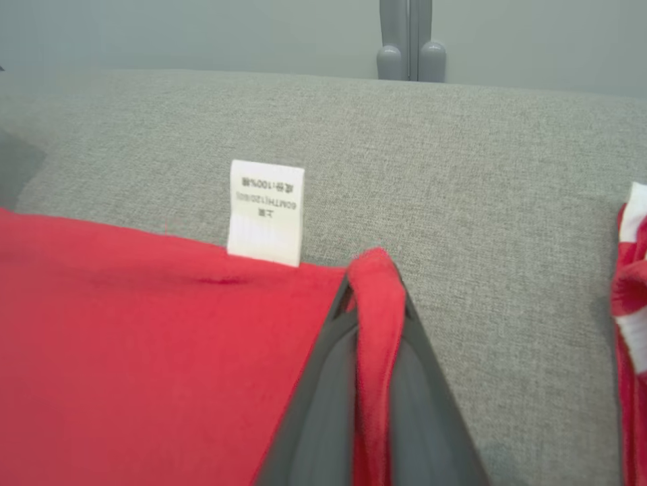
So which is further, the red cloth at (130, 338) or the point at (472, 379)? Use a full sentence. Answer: Of the red cloth at (130, 338) and the point at (472, 379), the one farther from the camera is the red cloth at (130, 338).
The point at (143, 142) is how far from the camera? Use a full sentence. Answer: From the lens, the point at (143, 142) is about 22.9 cm away.
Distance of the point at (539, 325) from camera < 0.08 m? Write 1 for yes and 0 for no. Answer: 0
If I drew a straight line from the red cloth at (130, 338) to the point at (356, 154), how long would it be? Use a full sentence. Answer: Going straight from the red cloth at (130, 338) to the point at (356, 154) covers 13.7 cm.
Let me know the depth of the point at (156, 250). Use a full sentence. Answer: The point at (156, 250) appears at a camera distance of 15.5 cm.
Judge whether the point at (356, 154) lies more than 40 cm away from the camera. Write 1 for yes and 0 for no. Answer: 0
